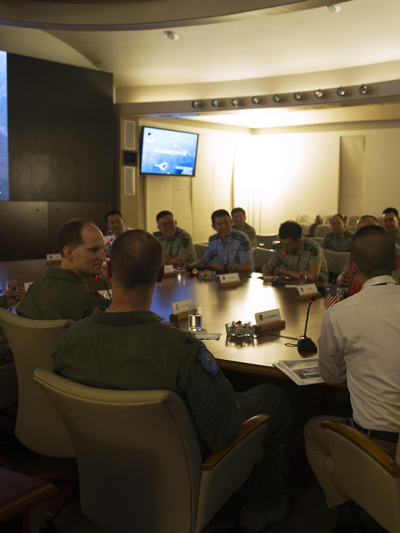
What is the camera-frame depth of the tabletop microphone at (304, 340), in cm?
280.3
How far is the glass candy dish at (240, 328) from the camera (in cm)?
308.4
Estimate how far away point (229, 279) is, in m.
4.855
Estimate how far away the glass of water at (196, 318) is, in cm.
321.1
